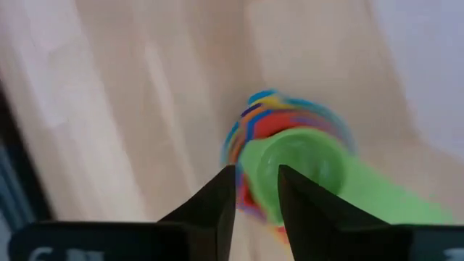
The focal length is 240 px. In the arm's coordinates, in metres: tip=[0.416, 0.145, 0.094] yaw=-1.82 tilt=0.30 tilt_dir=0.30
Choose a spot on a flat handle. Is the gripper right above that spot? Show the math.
Flat handle: at (406, 210)
Spot straight below the gripper: (259, 162)
Gap right in the image ~ 0.117 m
Gap up in the image ~ -0.053 m
Image right, in the arm's axes = (cos(yaw), sin(yaw)) = (cos(-1.82), sin(-1.82)) = (-0.247, -0.969)
Image up, in the arm's axes = (-sin(yaw), cos(yaw)) = (0.969, -0.247)
Move = gap right * image right + gap up * image up = 0.117 * (-0.247, -0.969) + (-0.053) * (0.969, -0.247) = (-0.080, -0.100) m
Target = tip + move = (0.416, 0.145) + (-0.080, -0.100) = (0.336, 0.045) m
Distance to move = sqrt((-0.080)**2 + (-0.100)**2) = 0.128 m
Lined up (within 0.02 m)? 0.128 >= 0.02, so no
